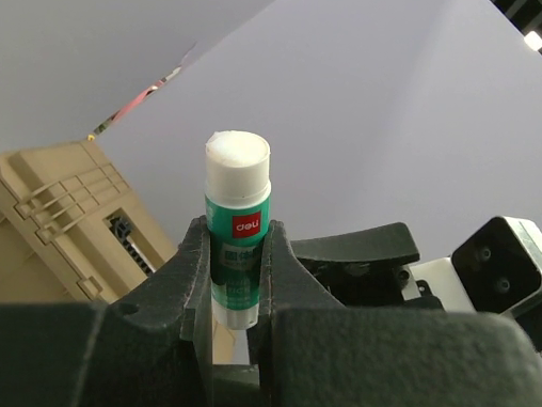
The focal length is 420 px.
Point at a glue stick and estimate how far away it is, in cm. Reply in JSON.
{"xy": [238, 155], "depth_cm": 11.2}
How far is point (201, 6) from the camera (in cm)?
77.6
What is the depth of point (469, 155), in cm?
75.0
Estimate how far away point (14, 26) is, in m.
0.570
